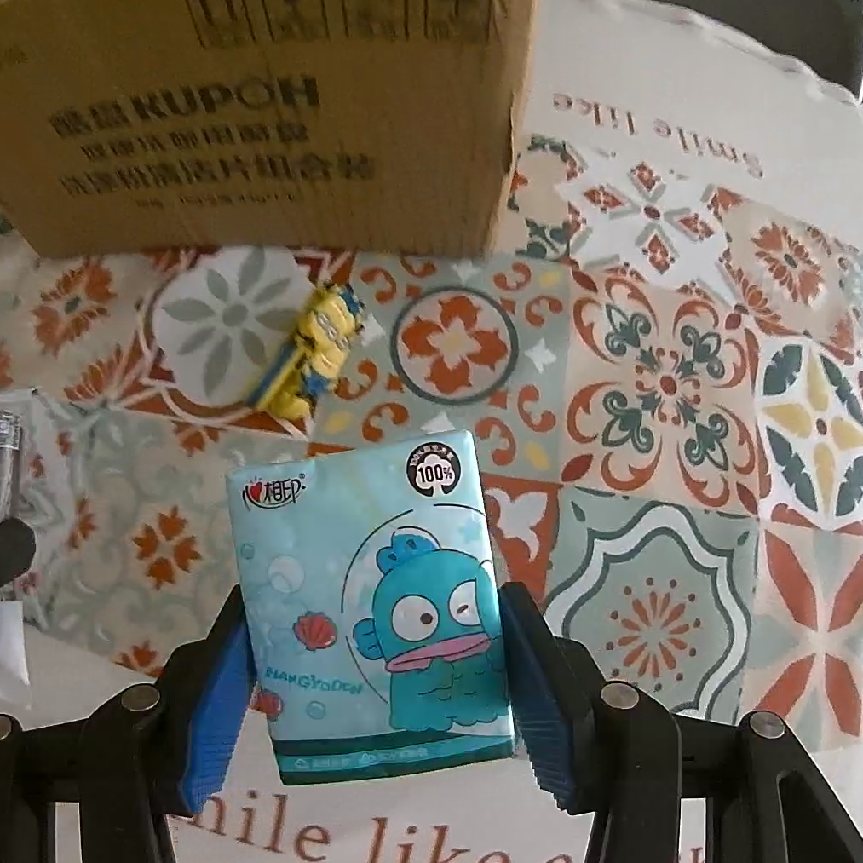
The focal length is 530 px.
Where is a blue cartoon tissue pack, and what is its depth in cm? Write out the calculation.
Location: (361, 551)
Edges: (250, 626), (495, 594)
Apparent size = √((495 - 250)² + (626 - 594)²) = 247 px
True size ≈ 4.7 cm
Distance from the camera = focal length · true size / apparent size = 530 · 4.7 / 247 = 10.1 cm
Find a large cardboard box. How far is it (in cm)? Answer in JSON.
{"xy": [276, 59], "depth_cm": 12.0}
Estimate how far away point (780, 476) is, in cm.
17.9
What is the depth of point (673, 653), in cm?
16.4
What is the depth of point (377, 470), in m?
0.098
